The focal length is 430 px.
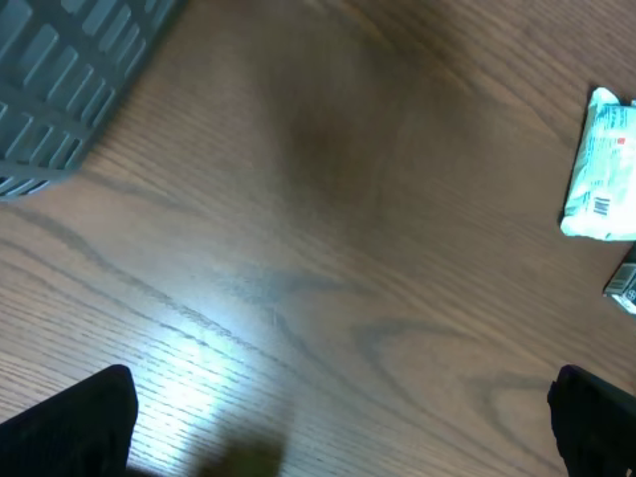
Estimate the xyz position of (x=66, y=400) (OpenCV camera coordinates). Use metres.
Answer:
(-0.045, 0.029, 0.079)

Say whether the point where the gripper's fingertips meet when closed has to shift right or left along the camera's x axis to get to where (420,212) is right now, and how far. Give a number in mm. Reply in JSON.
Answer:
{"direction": "right", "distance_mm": 79}

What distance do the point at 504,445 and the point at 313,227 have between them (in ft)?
0.807

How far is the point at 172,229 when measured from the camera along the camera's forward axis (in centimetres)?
32.6

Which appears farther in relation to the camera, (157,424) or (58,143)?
(157,424)

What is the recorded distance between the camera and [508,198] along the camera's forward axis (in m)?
0.351

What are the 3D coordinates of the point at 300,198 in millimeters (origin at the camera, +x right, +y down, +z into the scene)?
(-13, -31, 334)

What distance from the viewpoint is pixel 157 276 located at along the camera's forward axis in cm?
32.5

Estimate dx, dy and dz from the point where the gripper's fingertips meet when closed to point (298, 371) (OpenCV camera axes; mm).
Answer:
(-19, 70, 241)

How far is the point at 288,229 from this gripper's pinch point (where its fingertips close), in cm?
24.4

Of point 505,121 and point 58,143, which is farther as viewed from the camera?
point 505,121

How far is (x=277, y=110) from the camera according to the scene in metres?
0.331

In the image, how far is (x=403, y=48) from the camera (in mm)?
340

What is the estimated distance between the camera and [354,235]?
1.112 feet

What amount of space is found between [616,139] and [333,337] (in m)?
0.276

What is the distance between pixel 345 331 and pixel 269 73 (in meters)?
0.208

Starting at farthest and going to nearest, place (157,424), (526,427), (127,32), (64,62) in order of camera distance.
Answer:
(526,427)
(157,424)
(127,32)
(64,62)

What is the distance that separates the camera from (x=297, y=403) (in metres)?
0.337

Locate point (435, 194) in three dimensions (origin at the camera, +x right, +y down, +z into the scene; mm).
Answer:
(95, -36, 345)

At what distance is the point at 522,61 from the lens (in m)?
0.351

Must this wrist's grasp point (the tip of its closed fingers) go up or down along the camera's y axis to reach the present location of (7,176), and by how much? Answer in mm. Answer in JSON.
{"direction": "up", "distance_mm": 67}

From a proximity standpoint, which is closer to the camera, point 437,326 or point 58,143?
point 58,143

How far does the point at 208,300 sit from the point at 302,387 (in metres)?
0.100

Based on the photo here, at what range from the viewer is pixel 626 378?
1.195 ft

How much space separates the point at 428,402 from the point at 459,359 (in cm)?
4.3

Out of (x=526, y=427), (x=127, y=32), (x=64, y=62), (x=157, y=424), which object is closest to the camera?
(x=64, y=62)

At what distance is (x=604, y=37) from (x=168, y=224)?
0.397m
